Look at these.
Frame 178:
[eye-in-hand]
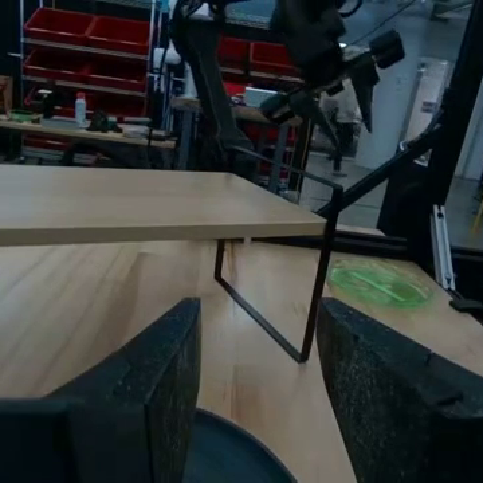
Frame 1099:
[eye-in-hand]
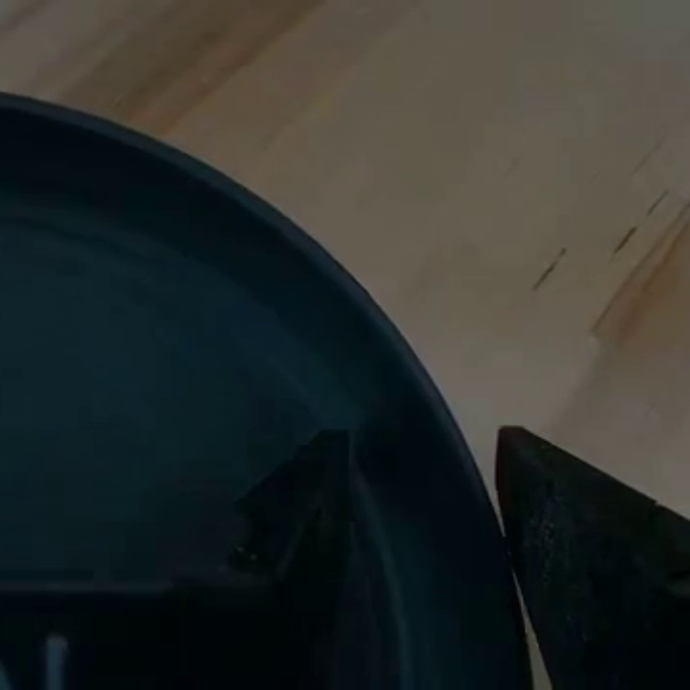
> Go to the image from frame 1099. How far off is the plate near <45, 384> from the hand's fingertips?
The Euclidean distance from the gripper fingertips to the plate near <45, 384> is 8cm.
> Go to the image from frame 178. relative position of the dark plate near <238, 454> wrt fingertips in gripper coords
The move that takes the tool tip to the dark plate near <238, 454>, in its own frame, is 0cm to the left, 16cm down and 12cm forward.
